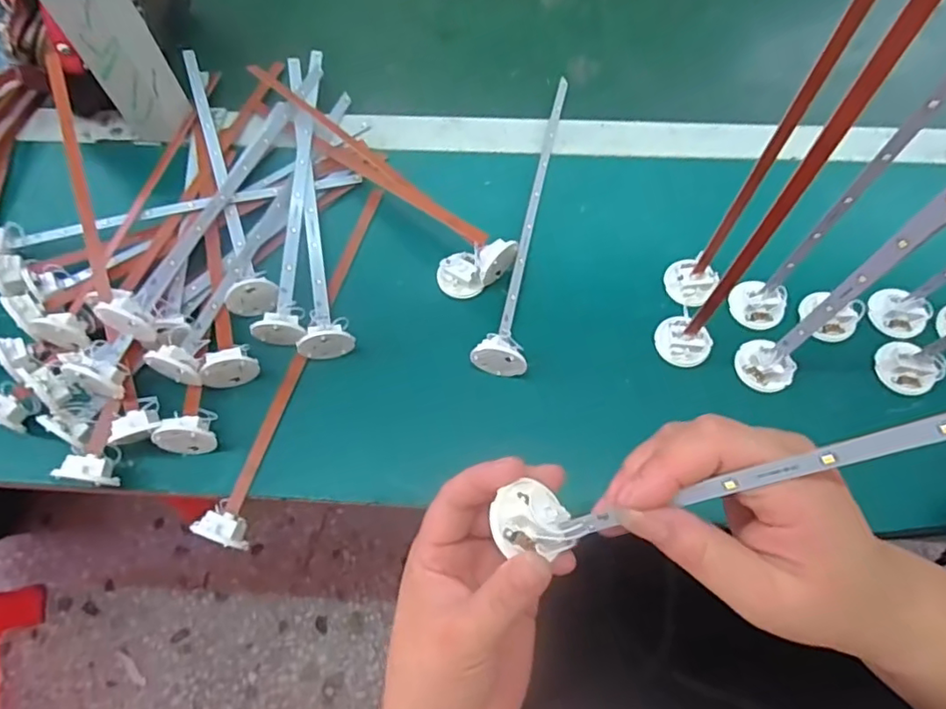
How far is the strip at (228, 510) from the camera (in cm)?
42.7
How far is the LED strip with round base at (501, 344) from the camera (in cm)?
46.0
